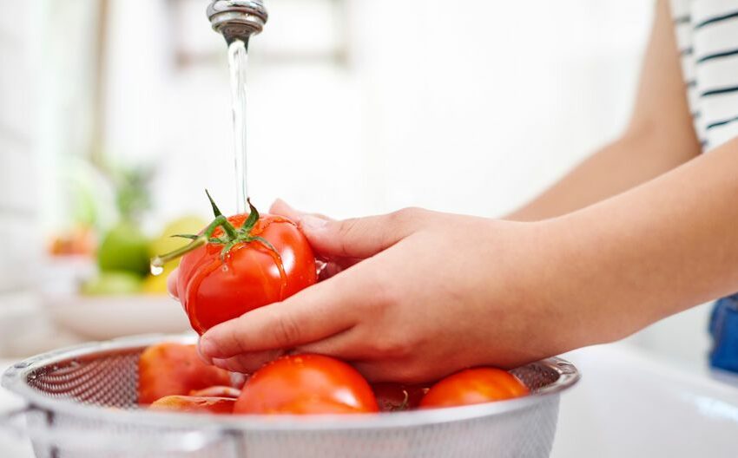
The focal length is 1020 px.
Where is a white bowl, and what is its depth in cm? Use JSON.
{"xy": [116, 315], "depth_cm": 94.7}
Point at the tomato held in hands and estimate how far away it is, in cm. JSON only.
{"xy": [240, 267], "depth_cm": 57.6}
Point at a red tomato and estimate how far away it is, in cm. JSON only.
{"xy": [306, 388], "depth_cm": 52.6}
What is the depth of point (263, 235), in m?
0.60
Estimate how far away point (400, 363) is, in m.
0.56
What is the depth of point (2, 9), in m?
1.10
